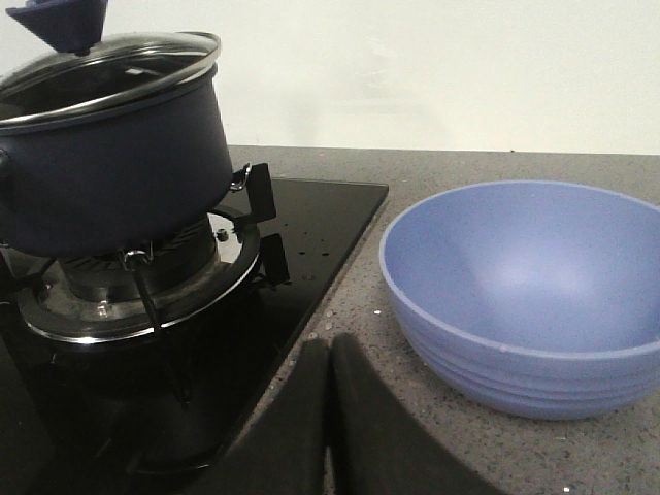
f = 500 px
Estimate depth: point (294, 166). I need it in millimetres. 567 mm
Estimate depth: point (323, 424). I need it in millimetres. 79 mm
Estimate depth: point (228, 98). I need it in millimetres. 623 mm
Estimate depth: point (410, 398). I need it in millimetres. 266 mm
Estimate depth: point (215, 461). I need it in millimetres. 240 mm
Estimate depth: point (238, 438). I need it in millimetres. 255 mm
